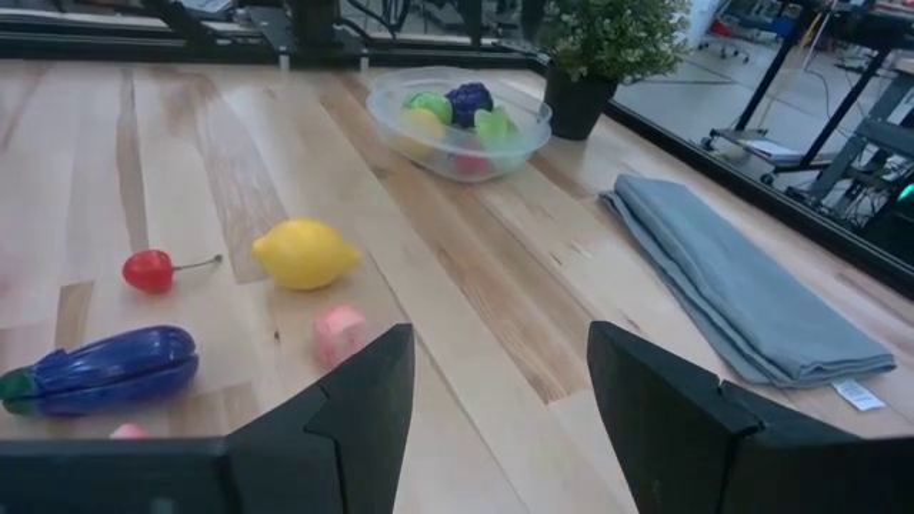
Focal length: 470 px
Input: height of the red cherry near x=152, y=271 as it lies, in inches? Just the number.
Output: 0.9
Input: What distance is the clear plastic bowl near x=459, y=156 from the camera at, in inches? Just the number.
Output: 16.3
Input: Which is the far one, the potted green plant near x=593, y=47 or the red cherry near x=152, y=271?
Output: potted green plant
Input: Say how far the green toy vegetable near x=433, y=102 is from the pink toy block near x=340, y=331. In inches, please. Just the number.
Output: 11.8
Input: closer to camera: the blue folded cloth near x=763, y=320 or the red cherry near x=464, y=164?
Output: blue folded cloth
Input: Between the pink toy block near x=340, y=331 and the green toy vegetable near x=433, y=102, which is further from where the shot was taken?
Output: green toy vegetable
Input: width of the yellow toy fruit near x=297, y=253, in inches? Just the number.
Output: 1.7
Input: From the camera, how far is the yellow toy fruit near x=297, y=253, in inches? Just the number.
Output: 10.5
